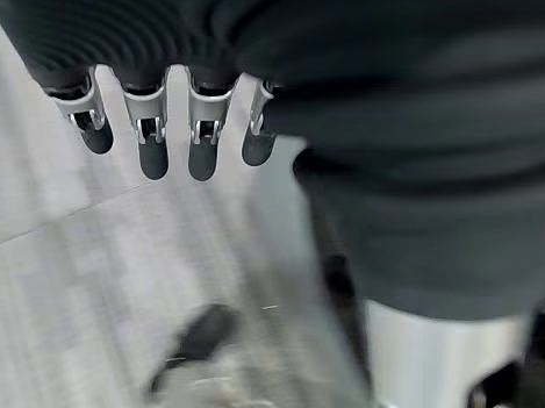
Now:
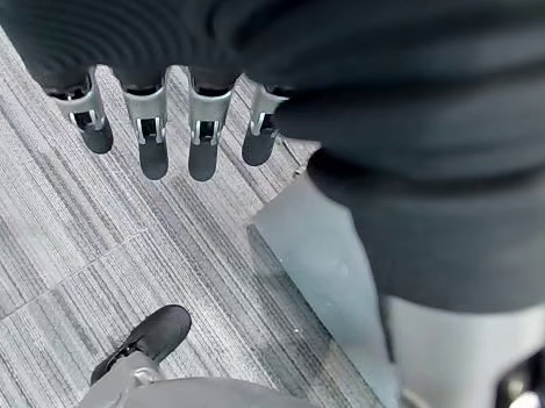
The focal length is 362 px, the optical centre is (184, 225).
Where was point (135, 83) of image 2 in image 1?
on the gripper
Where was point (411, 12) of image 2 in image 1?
on the gripper
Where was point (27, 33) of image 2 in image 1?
on the gripper
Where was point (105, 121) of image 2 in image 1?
on the gripper
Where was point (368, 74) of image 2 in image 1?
on the gripper
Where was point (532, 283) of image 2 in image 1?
on the gripper
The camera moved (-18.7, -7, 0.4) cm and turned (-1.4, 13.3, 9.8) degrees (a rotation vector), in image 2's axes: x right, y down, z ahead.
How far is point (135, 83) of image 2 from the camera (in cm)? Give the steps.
Same point in image 1: it moves with the camera, so can't triangulate
Estimated depth ≈ 12.0 cm
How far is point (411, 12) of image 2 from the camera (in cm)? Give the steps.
Same point in image 1: it moves with the camera, so can't triangulate
Estimated depth ≈ 4.2 cm
